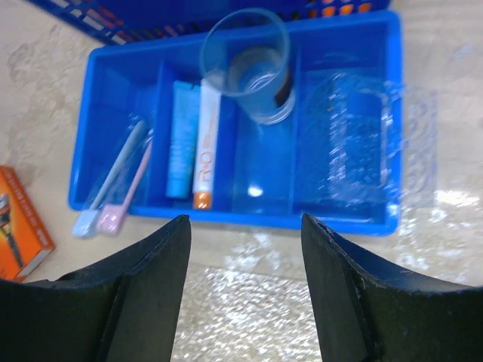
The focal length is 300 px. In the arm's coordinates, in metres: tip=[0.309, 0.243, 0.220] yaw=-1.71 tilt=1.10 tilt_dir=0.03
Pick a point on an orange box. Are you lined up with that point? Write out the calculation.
Orange box: at (26, 241)
Spot straight below the gripper: (290, 231)
Offset right in the picture ≈ -0.404 m
Offset up in the picture ≈ -0.008 m
Picture right, in the arm's axes = (cos(yaw), sin(yaw)) = (cos(-1.71), sin(-1.71)) = (-0.139, -0.990)
Picture up, in the arm's axes = (-sin(yaw), cos(yaw)) = (0.990, -0.139)
Move = offset right × picture right + offset up × picture up = -0.404 × (-0.139, -0.990) + (-0.008) × (0.990, -0.139) = (0.048, 0.401) m
Goal = tip + move = (0.309, 0.243) + (0.048, 0.401) = (0.357, 0.644) m
Distance to move = √(0.048² + 0.401²) = 0.404 m
Lined up (within 0.02 m)? 0.404 ≥ 0.02, so no
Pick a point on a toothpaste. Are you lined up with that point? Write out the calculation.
Toothpaste: at (204, 177)
Spot straight below the gripper: (290, 231)
Offset right in the picture ≈ -0.107 m
Offset up in the picture ≈ 0.065 m
Picture right, in the arm's axes = (cos(yaw), sin(yaw)) = (cos(-1.71), sin(-1.71)) = (-0.139, -0.990)
Picture up, in the arm's axes = (-sin(yaw), cos(yaw)) = (0.990, -0.139)
Move = offset right × picture right + offset up × picture up = -0.107 × (-0.139, -0.990) + 0.065 × (0.990, -0.139) = (0.079, 0.097) m
Goal = tip + move = (0.309, 0.243) + (0.079, 0.097) = (0.388, 0.340) m
Distance to move = √(0.079² + 0.097²) = 0.125 m
Lined up (within 0.02 m)? 0.125 ≥ 0.02, so no
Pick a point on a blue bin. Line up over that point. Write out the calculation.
Blue bin: at (272, 167)
Spot straight below the gripper: (290, 231)
Offset right in the picture ≈ -0.033 m
Offset up in the picture ≈ 0.078 m
Picture right, in the arm's axes = (cos(yaw), sin(yaw)) = (cos(-1.71), sin(-1.71)) = (-0.139, -0.990)
Picture up, in the arm's axes = (-sin(yaw), cos(yaw)) = (0.990, -0.139)
Move = offset right × picture right + offset up × picture up = -0.033 × (-0.139, -0.990) + 0.078 × (0.990, -0.139) = (0.082, 0.022) m
Goal = tip + move = (0.309, 0.243) + (0.082, 0.022) = (0.391, 0.265) m
Distance to move = √(0.082² + 0.022²) = 0.085 m
Lined up before the move (within 0.02 m)? 0.085 ≥ 0.02, so no
